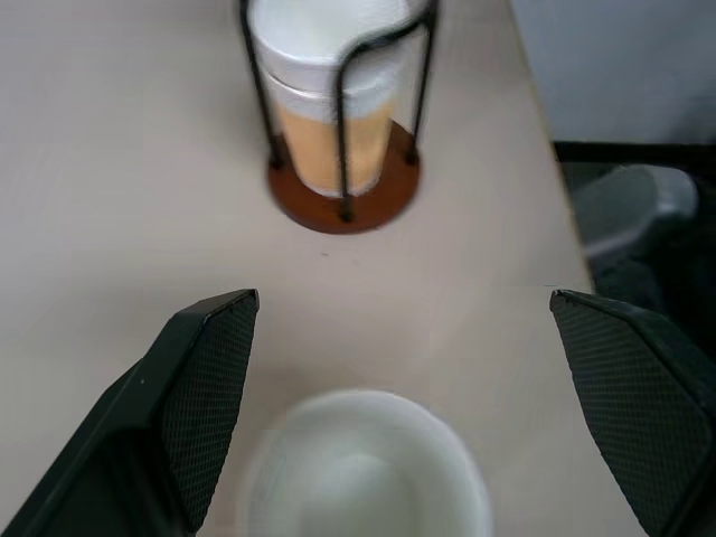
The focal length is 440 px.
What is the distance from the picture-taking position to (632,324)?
7.5 cm

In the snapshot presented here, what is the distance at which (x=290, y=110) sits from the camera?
21.5 cm

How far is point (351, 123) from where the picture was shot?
0.706ft

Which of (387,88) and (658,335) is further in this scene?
(387,88)

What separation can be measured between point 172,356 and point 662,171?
49.0 centimetres

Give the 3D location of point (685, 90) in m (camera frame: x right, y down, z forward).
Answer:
(0.725, -0.403, 0.962)

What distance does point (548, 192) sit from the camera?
29.3 centimetres

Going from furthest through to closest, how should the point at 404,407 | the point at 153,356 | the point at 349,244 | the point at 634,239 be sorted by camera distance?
the point at 634,239 > the point at 349,244 > the point at 404,407 > the point at 153,356

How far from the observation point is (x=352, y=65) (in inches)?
7.09

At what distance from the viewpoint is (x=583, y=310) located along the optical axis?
0.090 meters

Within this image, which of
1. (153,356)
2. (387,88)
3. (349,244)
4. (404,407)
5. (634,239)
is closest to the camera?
(153,356)

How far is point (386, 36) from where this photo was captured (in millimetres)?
173

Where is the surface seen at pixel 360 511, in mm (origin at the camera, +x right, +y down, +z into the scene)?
(1, 111, 201)

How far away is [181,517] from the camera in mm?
66

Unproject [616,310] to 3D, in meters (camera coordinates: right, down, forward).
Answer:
(0.047, 0.007, 0.080)

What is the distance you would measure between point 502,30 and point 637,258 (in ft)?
0.872

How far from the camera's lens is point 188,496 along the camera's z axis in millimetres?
67

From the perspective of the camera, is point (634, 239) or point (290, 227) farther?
point (634, 239)

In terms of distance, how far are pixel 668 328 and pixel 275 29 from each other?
185mm

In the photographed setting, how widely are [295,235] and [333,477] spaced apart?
141 millimetres

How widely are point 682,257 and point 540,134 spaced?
23.9cm

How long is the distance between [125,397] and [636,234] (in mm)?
476

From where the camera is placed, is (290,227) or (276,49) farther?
(290,227)
